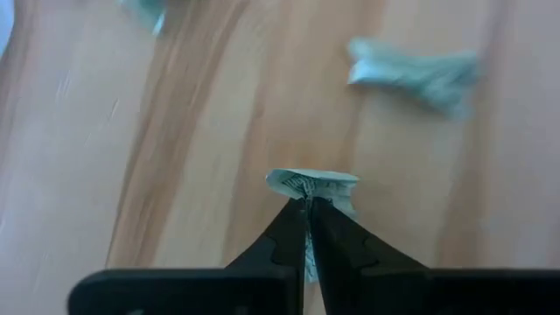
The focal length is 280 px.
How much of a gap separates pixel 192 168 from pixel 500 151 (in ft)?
0.426

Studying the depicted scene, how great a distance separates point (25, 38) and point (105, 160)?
0.188 feet

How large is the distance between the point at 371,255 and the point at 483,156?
8.9cm

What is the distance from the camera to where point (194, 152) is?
0.378 feet

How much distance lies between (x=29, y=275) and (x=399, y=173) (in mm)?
157

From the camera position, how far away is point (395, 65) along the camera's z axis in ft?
0.376

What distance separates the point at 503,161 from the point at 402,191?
4.6 cm

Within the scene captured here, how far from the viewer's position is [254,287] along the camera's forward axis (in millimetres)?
35

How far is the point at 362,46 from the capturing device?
0.377ft

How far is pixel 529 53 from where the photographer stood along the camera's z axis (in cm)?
11.9

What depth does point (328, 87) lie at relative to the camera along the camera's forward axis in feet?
0.383

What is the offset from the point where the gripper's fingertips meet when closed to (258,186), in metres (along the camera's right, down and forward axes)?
(-0.020, -0.008, 0.007)

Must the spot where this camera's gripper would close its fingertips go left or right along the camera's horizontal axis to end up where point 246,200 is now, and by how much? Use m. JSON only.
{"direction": "left", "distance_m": 0.025}

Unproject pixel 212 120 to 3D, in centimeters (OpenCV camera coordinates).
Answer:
(-2.9, -1.6, 11.5)

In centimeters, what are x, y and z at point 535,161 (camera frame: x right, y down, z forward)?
(10.9, 0.1, 12.0)

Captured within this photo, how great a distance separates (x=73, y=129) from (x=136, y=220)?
0.147ft

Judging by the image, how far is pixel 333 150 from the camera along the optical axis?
0.385 feet

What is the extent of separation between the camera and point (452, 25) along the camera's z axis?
118mm

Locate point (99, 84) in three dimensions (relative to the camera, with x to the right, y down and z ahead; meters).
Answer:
(-0.074, -0.030, 0.113)

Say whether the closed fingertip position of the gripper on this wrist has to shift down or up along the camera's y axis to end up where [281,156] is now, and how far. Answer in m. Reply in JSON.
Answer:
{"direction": "up", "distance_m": 0.021}

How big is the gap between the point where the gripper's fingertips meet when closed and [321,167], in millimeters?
19

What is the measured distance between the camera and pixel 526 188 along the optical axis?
12.0 cm
